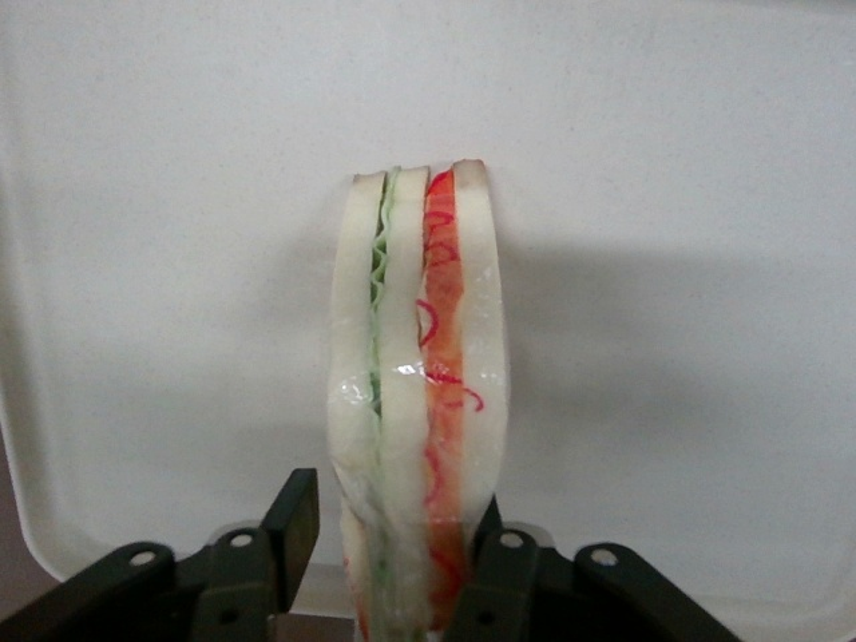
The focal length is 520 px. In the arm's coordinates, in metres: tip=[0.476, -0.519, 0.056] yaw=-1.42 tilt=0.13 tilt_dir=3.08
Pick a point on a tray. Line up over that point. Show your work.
Tray: at (666, 143)
Spot straight below the gripper: (393, 494)
Error right in the image ≈ 0.093 m
Error up in the image ≈ 0.106 m
Image right, in the arm's axes = (cos(yaw), sin(yaw)) = (cos(-1.42), sin(-1.42)) = (0.150, -0.989)
Image up, in the arm's axes = (-sin(yaw), cos(yaw)) = (0.989, 0.150)
Move = error right * image right + error up * image up = 0.093 * (0.150, -0.989) + 0.106 * (0.989, 0.150) = (0.119, -0.076) m
Goal = tip + move = (0.476, -0.519) + (0.119, -0.076) = (0.595, -0.595) m
Length of the move = sqrt(0.119^2 + (-0.076)^2) = 0.141 m
Lined up before moving (within 0.02 m)? 0.141 >= 0.02, so no
